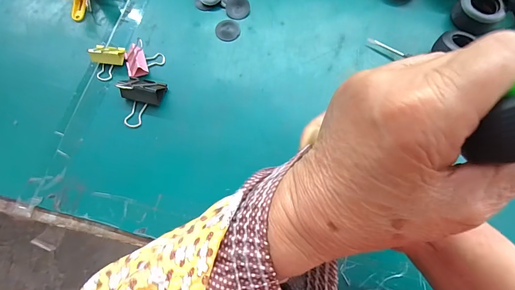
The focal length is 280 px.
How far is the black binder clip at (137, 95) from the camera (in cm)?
28.4
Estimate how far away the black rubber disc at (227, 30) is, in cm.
32.6
